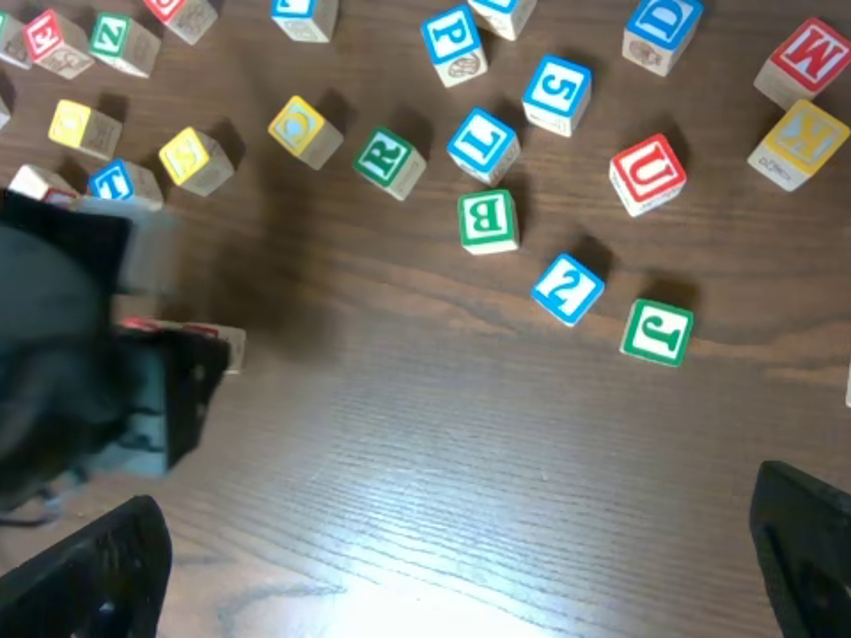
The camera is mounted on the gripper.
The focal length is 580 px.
To correct an aim that landed on the block at 812,55 when the green-framed cube at 660,326 was the target, which way in the image should it move, left or right?
Options: right | left

left

Is a leftward move in the image the correct choice for getting from the green-framed cube at 660,326 to the block at 812,55?
Options: yes | no

no

